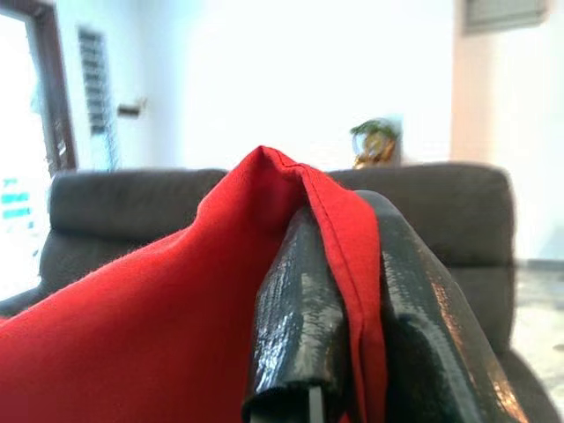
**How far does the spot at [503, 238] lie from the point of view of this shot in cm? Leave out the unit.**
75.2

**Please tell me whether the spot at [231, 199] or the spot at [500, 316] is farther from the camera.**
spot at [500, 316]

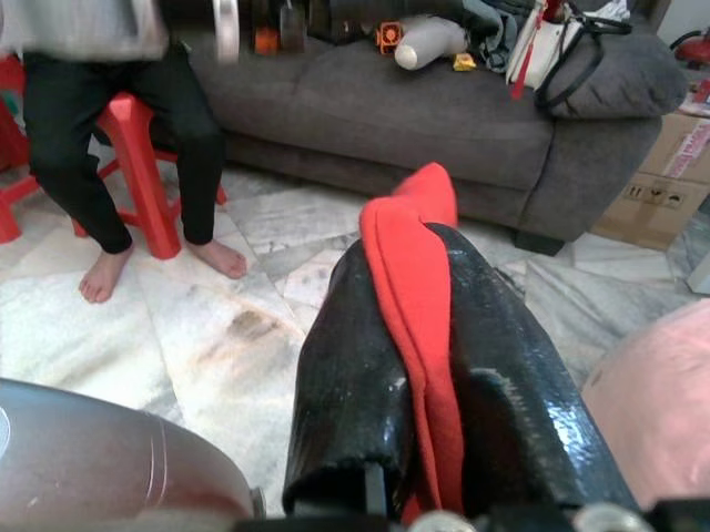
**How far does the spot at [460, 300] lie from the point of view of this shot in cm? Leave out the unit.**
6.2

